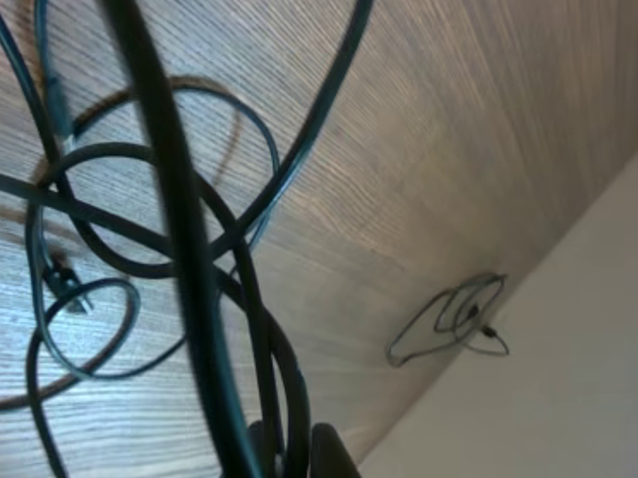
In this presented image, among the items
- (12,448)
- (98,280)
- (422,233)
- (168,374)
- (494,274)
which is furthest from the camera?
(494,274)

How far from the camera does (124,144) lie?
0.731ft

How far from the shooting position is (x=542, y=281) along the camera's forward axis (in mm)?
775

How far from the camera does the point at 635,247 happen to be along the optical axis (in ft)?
2.396

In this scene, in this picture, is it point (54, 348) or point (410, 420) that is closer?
point (54, 348)

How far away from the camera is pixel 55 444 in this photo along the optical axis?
31.5 cm

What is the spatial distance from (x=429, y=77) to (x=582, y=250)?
526 mm

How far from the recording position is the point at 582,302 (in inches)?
29.43

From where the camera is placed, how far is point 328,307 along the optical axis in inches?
17.15

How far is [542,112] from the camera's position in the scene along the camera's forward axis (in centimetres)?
46.7

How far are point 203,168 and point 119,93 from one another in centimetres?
6.0

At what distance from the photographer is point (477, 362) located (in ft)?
2.603

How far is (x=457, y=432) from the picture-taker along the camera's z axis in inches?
30.98

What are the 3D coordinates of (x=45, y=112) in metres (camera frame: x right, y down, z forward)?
(-0.097, -0.045, 0.193)

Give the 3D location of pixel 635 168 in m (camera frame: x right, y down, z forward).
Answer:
(0.415, -0.092, 0.747)

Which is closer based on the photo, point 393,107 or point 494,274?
point 393,107

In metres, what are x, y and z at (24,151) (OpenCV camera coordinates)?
(-0.106, -0.032, 0.197)

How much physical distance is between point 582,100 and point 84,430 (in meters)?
0.483

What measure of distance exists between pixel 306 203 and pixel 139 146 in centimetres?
12.3

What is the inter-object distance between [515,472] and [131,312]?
64.2cm

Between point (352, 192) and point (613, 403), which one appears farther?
point (613, 403)

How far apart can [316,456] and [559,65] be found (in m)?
0.434

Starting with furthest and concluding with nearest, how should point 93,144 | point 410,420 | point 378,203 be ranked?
point 410,420 > point 378,203 > point 93,144
